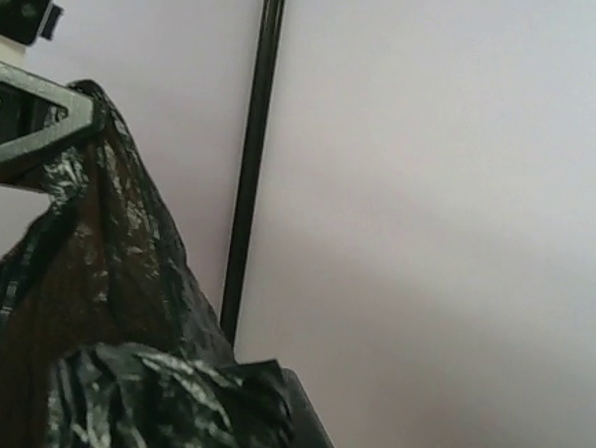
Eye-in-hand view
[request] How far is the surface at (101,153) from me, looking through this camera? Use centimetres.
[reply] 27.2
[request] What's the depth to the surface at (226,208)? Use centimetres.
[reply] 109.9
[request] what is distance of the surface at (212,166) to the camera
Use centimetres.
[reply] 103.9
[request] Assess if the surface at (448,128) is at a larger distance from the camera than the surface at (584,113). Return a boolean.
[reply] true
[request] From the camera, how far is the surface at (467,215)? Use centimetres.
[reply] 75.2
